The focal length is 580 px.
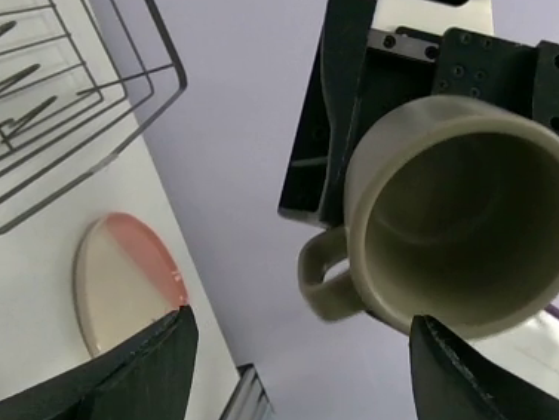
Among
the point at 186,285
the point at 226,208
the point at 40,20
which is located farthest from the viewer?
the point at 226,208

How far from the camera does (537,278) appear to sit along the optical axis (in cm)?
16.1

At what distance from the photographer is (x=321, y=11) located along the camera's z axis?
752mm

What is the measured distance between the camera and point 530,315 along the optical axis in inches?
6.23

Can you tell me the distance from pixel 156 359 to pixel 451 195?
0.374 ft

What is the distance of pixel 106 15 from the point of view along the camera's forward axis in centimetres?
80.4

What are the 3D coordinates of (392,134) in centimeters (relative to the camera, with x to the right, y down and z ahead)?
(3.1, -2.0, 15.7)

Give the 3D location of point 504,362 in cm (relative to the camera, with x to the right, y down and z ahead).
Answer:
(17.0, 11.5, 41.8)

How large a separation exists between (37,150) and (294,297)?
41.8 centimetres

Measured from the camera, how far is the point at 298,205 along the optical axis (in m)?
0.249

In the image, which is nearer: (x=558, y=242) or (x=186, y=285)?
(x=558, y=242)

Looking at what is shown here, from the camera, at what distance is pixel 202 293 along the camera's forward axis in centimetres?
81.1

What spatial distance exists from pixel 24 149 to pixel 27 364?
0.195 metres

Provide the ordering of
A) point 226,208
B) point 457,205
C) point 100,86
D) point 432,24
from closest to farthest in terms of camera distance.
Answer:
point 457,205 < point 432,24 < point 100,86 < point 226,208

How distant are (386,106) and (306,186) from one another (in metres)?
0.061

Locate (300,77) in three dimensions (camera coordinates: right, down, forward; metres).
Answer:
(0.029, -0.171, 0.774)

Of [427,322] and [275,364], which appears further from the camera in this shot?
[275,364]

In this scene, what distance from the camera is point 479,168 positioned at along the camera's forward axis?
181 millimetres

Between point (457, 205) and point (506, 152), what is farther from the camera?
point (457, 205)

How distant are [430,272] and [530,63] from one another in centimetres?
12.7

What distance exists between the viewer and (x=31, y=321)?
1.556ft

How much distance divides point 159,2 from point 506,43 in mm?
620

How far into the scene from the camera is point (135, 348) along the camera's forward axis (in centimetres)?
11.4
